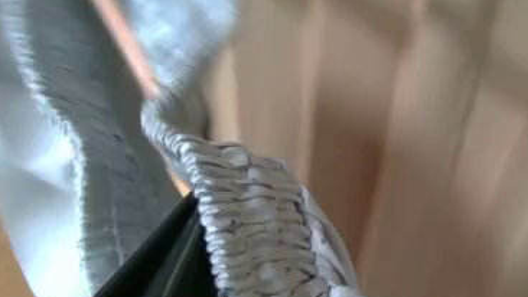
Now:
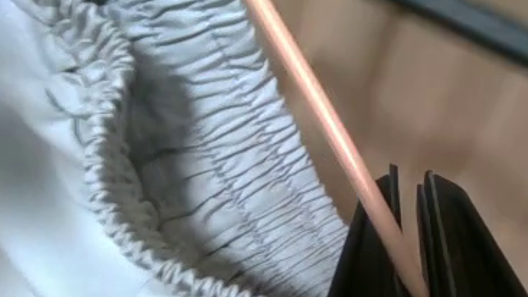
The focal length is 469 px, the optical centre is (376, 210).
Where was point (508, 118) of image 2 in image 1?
out of view
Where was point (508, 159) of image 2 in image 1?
out of view
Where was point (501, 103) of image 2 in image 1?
out of view
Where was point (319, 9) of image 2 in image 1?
out of view
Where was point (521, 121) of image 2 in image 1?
out of view
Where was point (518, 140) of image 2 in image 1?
out of view
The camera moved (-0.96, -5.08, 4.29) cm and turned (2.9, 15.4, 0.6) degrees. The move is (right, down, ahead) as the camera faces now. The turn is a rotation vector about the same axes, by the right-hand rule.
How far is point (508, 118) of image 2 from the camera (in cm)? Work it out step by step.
Same point in image 1: out of view, so can't triangulate
Depth by eye ~ 44.9 cm
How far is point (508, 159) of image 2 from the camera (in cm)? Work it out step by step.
Same point in image 1: out of view, so can't triangulate
Depth by eye ~ 47.6 cm
